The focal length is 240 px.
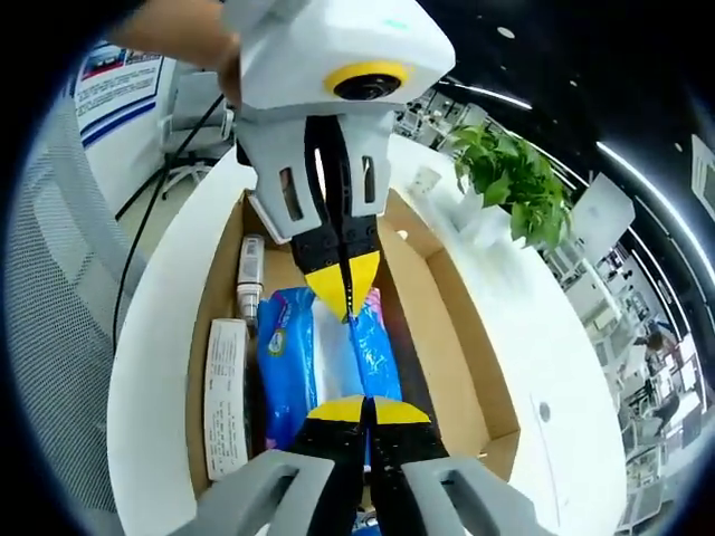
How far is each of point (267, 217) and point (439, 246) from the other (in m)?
0.31

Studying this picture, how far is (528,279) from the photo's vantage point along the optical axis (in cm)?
60.0

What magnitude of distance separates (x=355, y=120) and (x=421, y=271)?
254 millimetres

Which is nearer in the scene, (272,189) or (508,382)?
(272,189)

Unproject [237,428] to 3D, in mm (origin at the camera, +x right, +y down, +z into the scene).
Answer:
(-81, 87, 109)

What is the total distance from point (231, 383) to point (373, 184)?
0.15 m

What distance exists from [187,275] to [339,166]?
0.23 metres

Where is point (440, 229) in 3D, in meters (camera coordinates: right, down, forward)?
(0.170, -0.138, 0.538)

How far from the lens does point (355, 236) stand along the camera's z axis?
127 millimetres

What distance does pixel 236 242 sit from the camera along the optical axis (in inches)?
8.78

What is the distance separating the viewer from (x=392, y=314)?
0.20 meters

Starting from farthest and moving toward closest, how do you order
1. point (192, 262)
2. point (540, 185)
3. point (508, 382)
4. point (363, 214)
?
1. point (540, 185)
2. point (508, 382)
3. point (192, 262)
4. point (363, 214)

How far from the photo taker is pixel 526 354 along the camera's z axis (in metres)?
0.37

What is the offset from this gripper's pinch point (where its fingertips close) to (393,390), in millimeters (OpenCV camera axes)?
(4, 10, 12)

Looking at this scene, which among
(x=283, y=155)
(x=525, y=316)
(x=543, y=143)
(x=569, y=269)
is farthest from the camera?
(x=543, y=143)

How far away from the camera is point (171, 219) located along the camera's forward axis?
114.6 centimetres

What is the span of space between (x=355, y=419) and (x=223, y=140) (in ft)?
6.43

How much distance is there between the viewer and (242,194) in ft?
0.71

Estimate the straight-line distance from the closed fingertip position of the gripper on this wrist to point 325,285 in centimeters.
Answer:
6.7

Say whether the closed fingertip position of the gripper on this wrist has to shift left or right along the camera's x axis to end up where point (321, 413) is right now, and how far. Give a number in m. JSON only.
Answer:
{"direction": "left", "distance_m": 0.031}

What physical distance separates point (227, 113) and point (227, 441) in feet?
6.66

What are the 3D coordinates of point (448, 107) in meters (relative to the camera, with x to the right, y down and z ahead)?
(2.061, -4.710, 4.620)

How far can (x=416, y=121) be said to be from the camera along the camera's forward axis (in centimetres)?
459.6

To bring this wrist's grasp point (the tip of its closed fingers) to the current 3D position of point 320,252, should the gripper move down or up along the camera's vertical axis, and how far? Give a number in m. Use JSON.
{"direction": "up", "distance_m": 0.073}

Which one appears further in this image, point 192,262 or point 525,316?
point 525,316

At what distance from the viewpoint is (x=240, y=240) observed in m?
0.25

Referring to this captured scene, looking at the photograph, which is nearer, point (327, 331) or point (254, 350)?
point (327, 331)
